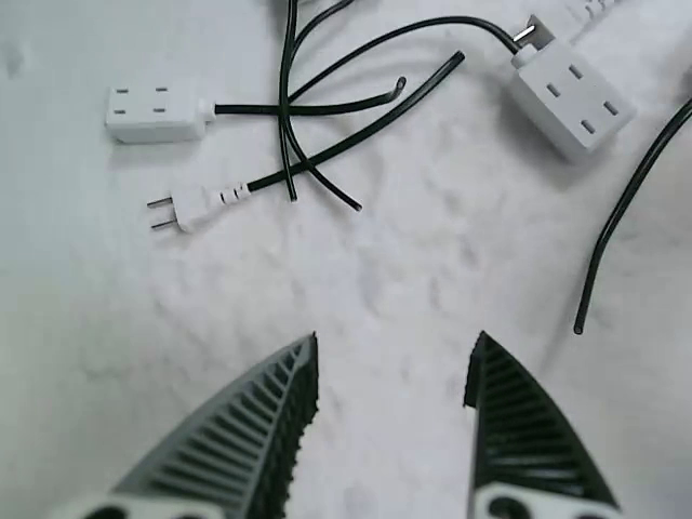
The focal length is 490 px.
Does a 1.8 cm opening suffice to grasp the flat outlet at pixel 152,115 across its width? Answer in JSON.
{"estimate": false}
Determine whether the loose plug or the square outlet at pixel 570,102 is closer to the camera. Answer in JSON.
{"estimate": "square outlet"}
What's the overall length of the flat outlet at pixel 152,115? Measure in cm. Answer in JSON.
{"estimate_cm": 5.0}
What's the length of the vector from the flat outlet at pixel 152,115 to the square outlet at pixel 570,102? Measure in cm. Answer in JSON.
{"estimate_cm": 20.0}
